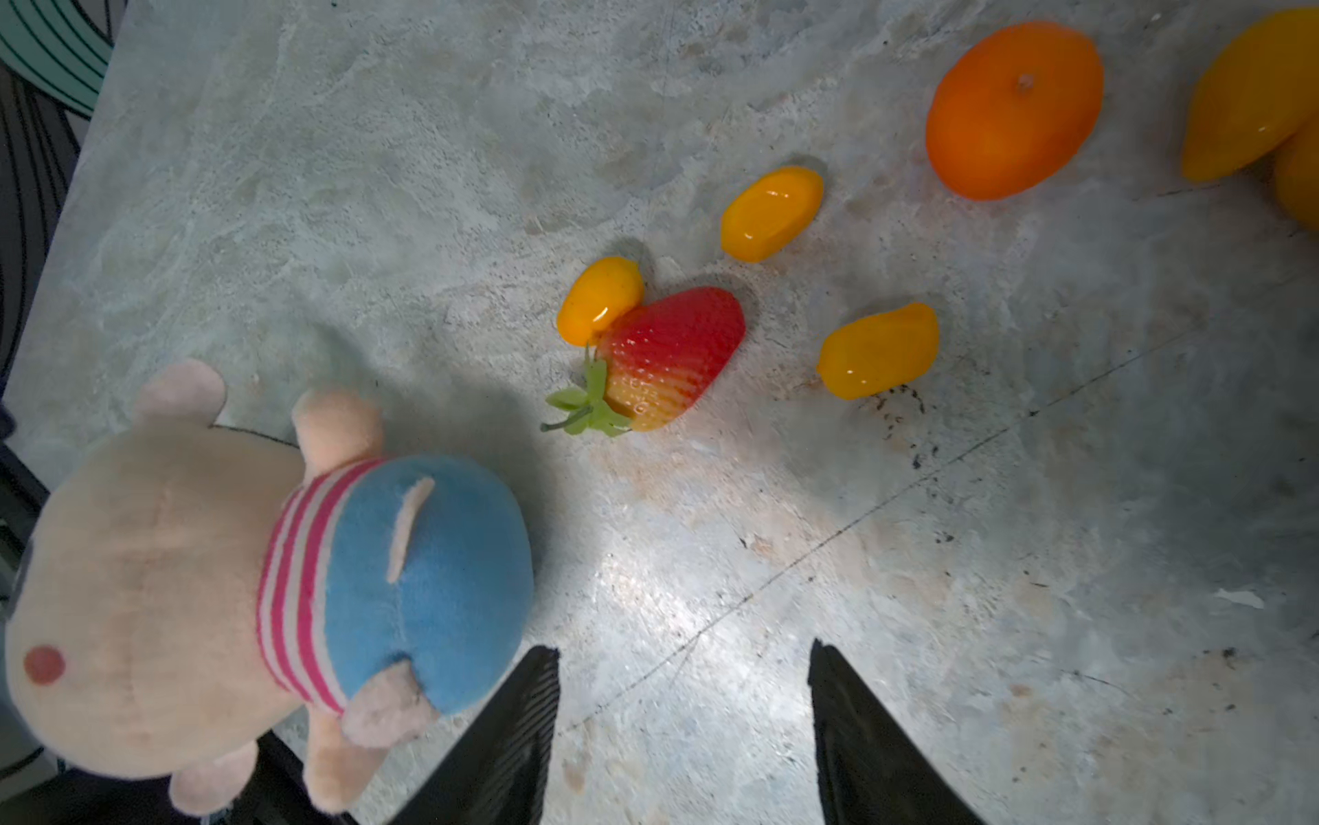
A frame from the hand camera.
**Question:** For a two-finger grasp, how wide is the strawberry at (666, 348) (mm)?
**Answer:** Maybe 38 mm.

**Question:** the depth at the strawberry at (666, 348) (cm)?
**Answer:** I'd estimate 16 cm.

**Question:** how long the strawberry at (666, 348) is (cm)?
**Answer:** I'd guess 6 cm.

